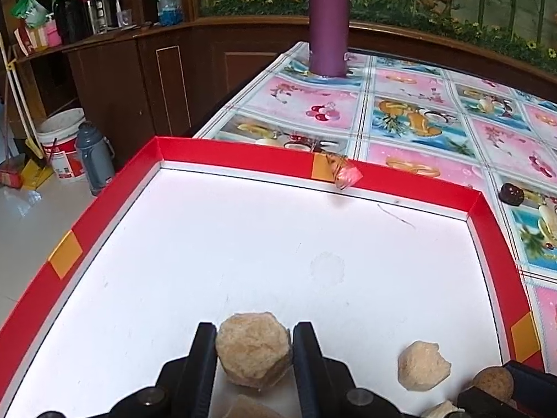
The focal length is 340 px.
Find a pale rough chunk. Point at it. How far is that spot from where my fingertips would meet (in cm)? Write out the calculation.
Where the fingertips would meet: pixel (251, 337), depth ~ 13.1 cm
Pale rough chunk: pixel (254, 349), depth ~ 10.9 cm
Forward = object depth - fingertip depth = 10.9 - 13.1 = -2.2 cm
Right of the fingertips ~ 0.1 cm
Down from the fingertips ~ -0.1 cm
Total distance = sqrt(forward**2 + right**2 + down**2) = sqrt((-2.2)**2 + 0.1**2 + (-0.1)**2) = 2.2 cm
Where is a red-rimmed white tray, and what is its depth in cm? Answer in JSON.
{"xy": [124, 222], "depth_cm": 22.0}
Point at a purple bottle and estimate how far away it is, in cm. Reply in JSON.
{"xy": [328, 10], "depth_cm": 39.8}
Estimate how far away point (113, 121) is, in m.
1.449
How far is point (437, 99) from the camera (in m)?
0.415
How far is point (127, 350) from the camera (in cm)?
15.5
